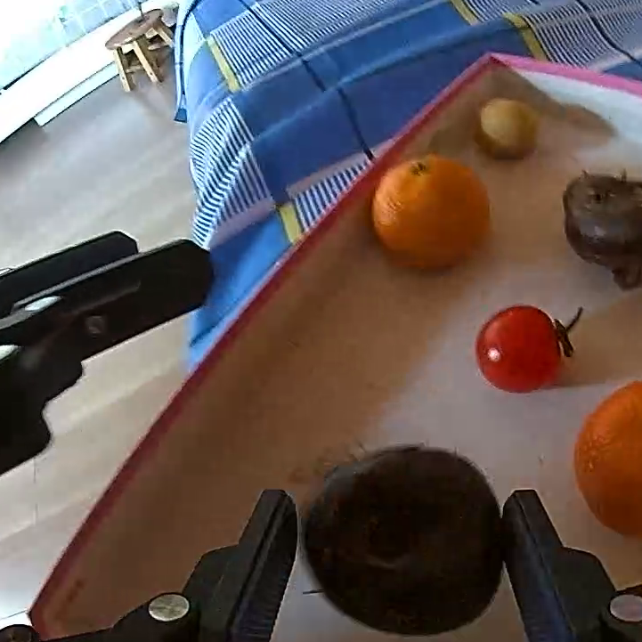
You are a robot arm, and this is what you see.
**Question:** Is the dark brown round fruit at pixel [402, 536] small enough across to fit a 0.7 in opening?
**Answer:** No

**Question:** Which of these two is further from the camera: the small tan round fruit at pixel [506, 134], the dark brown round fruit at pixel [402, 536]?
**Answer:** The small tan round fruit

